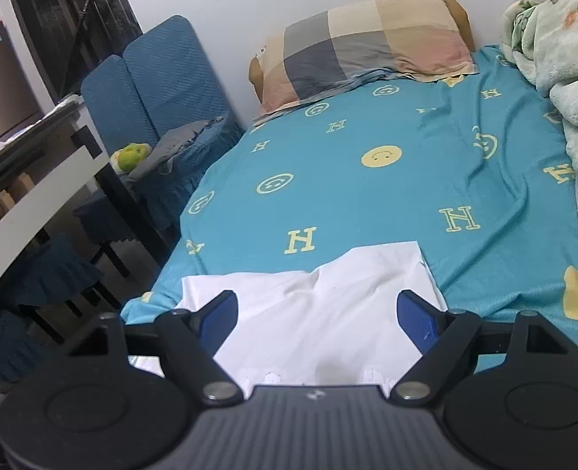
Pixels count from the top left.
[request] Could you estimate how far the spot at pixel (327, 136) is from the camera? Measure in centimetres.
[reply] About 69.5 cm
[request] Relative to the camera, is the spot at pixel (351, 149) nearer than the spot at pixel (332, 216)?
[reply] Nope
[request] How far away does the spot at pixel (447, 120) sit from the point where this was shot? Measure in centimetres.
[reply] About 55.9 cm
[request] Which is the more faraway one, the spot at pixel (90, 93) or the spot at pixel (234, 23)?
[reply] The spot at pixel (90, 93)
